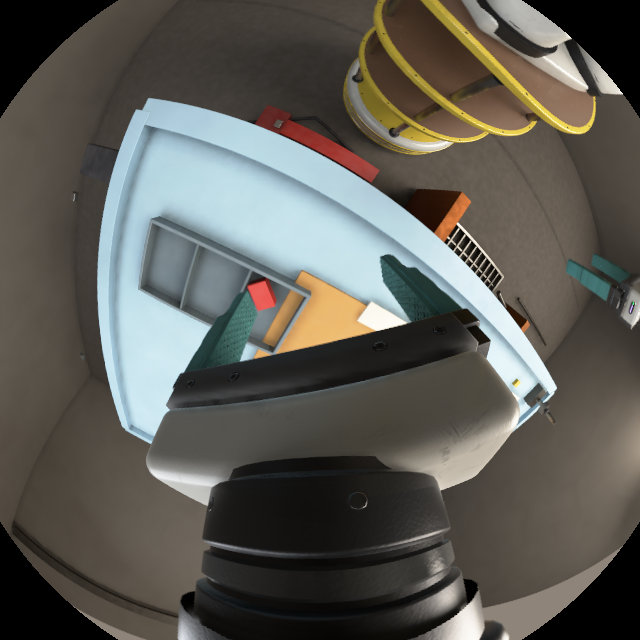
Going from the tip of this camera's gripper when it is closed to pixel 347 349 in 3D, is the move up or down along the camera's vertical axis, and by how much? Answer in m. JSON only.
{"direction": "down", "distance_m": 0.037}

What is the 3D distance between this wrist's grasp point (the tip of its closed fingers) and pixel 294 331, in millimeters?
345

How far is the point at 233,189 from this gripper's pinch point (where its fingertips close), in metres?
0.325

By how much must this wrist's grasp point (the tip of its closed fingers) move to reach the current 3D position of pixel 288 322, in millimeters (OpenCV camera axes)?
(-67, 33, 323)

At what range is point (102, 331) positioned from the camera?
480 millimetres

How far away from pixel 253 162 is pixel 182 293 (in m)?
0.326

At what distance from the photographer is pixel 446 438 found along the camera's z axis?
0.125ft

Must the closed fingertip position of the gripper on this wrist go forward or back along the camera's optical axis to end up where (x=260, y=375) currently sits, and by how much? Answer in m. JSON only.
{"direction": "back", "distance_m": 0.112}

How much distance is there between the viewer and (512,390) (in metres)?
0.747

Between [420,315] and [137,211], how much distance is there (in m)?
0.577

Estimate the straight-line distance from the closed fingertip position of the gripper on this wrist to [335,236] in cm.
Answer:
27.5

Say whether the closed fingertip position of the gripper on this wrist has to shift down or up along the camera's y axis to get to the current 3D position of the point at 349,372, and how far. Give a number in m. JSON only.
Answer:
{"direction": "down", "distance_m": 0.043}

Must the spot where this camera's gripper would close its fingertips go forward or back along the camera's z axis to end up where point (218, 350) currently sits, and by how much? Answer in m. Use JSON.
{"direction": "back", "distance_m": 0.065}

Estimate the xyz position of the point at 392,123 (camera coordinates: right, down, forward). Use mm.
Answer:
(303, -822, 669)

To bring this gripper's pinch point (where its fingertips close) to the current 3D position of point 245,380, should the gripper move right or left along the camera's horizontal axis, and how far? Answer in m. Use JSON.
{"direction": "left", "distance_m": 0.021}

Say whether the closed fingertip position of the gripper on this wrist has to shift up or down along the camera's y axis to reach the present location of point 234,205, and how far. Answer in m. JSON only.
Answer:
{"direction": "up", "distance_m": 0.192}

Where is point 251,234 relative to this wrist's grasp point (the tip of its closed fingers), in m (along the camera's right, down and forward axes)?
(-0.130, -0.140, 0.228)

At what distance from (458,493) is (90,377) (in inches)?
193.80

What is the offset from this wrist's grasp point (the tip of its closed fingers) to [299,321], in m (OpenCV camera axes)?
(-0.042, 0.031, 0.322)

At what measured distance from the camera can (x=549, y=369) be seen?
5.641 feet
